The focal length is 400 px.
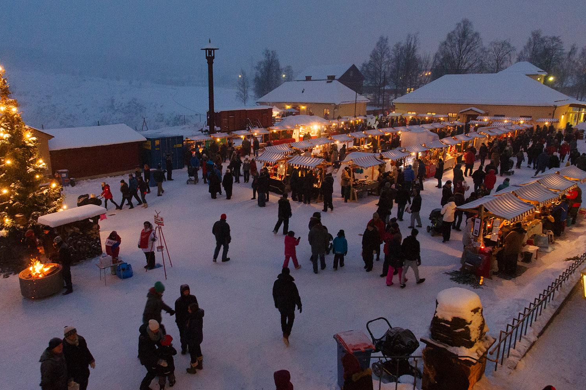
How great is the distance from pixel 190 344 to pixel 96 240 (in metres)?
6.27

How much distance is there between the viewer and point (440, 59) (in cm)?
8161

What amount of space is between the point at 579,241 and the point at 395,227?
6.33 meters

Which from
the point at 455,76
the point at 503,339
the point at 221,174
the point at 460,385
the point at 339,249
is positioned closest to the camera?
the point at 460,385

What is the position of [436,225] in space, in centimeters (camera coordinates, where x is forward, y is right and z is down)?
(1233, 429, 95)

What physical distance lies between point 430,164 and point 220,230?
14.5 metres

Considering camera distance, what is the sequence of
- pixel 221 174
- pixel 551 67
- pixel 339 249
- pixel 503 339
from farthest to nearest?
1. pixel 551 67
2. pixel 221 174
3. pixel 339 249
4. pixel 503 339

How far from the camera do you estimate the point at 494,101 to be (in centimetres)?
4474

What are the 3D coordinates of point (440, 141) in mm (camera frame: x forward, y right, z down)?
(22962, 8152, -2914)

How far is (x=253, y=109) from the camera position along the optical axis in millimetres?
37860

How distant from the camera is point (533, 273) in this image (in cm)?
994

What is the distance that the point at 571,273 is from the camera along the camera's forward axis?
8298 millimetres

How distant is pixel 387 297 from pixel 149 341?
5.00 m

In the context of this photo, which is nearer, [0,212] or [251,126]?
[0,212]

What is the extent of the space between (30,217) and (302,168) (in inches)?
419

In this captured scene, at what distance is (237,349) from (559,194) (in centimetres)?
1045

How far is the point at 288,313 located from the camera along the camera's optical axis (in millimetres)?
6608

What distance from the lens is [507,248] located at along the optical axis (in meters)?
9.60

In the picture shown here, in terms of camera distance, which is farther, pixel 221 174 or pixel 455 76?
pixel 455 76

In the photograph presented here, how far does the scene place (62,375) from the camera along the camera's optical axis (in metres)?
4.63

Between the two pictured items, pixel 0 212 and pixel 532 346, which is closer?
pixel 532 346

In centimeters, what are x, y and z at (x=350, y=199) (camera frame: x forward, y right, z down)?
(1656, 232, 21)

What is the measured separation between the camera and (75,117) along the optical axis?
78.9m
